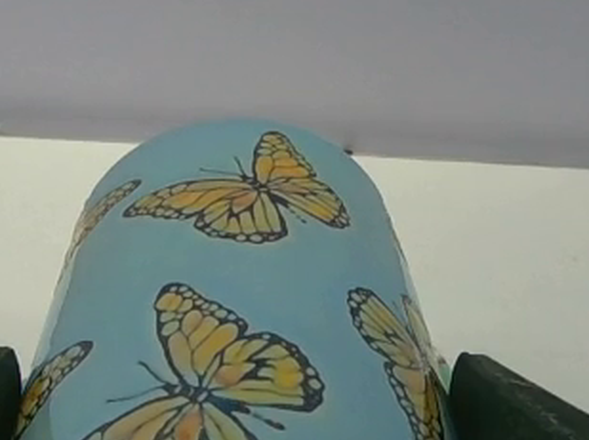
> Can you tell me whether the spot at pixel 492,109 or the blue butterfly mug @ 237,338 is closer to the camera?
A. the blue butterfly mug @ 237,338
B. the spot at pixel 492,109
A.
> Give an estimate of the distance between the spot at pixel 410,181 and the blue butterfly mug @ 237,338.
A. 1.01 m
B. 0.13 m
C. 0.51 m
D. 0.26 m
C.
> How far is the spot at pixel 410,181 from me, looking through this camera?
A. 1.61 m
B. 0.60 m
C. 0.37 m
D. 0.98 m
B.
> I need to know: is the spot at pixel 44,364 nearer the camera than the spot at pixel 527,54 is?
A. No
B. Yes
B.
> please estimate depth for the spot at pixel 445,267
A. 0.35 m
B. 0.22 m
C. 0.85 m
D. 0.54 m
D.
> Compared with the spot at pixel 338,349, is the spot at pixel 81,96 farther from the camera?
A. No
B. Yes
B.
